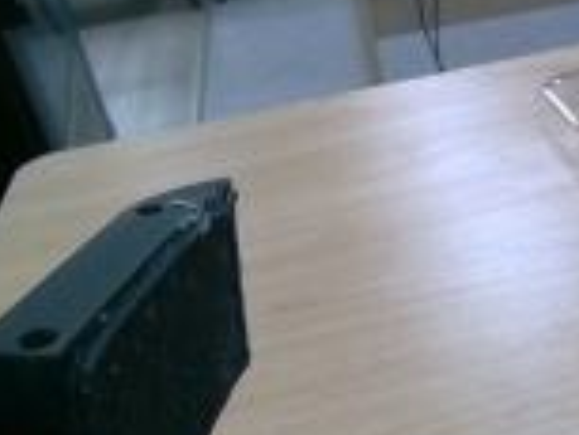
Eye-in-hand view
1. Give me the range from the camera to pixel 149,156. (Unit: millimetres)
I'd say 603 mm.
2. depth from camera for pixel 202,66
(Unit: millimetres)
Estimated at 2306 mm.
3. Pixel 554,24 is it farther from camera than pixel 327,54? (yes/no)
No
4. Depth estimate for pixel 508,179, please. (Unit: millimetres)
The camera is 462 mm from pixel 508,179.
